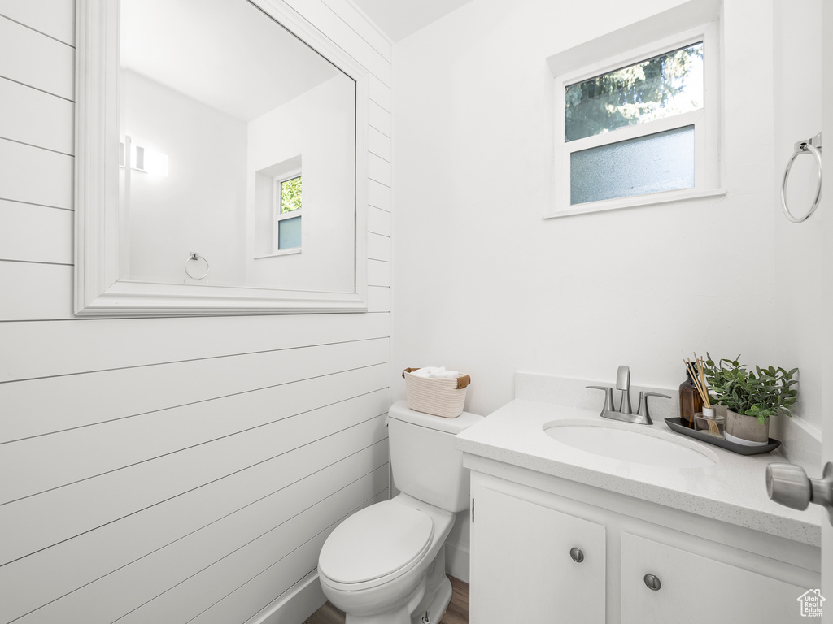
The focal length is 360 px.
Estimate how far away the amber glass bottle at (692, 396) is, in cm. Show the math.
Edge pixels: (688, 371), (690, 428)
Physical size ≈ 17.8 cm
Size in the image = √((690 - 688)² + (428 - 371)²) = 57 px
Distance = focal length · physical size / size in the image = 360 · 17.8 / 57 = 112.4 cm
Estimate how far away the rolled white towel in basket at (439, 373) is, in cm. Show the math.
Edge pixels: (411, 372), (459, 374)
Physical size ≈ 21.3 cm
Size in the image = √((459 - 411)² + (374 - 372)²) = 48 px
Distance = focal length · physical size / size in the image = 360 · 21.3 / 48 = 159.8 cm
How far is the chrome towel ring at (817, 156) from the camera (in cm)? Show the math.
Edge pixels: (801, 140), (801, 223)
Physical size ≈ 18.2 cm
Size in the image = 223 - 140 = 83 px
Distance = focal length · physical size / size in the image = 360 · 18.2 / 83 = 78.9 cm
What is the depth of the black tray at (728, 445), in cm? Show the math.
Edge pixels: (664, 420), (779, 446)
Physical size ≈ 32.2 cm
Size in the image = √((779 - 664)² + (446 - 420)²) = 118 px
Distance = focal length · physical size / size in the image = 360 · 32.2 / 118 = 98.2 cm
